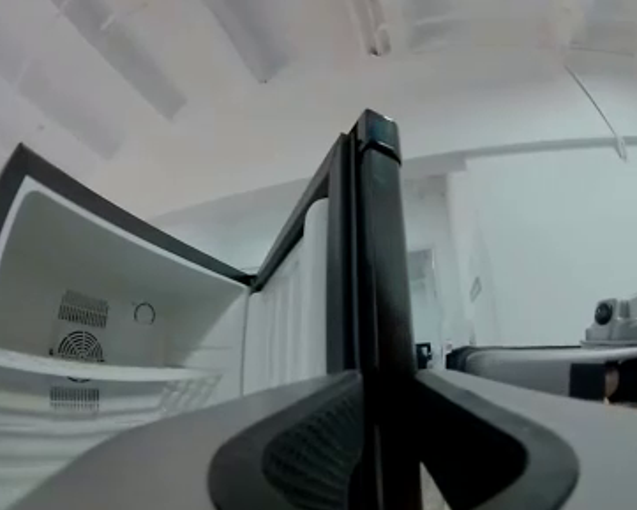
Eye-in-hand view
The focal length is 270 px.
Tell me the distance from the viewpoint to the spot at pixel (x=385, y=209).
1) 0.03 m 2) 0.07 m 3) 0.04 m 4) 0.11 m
4)
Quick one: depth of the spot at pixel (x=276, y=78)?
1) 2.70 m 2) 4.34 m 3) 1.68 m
1)
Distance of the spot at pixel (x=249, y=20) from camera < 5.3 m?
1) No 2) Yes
2)
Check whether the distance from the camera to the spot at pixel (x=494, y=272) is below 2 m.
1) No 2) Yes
2)
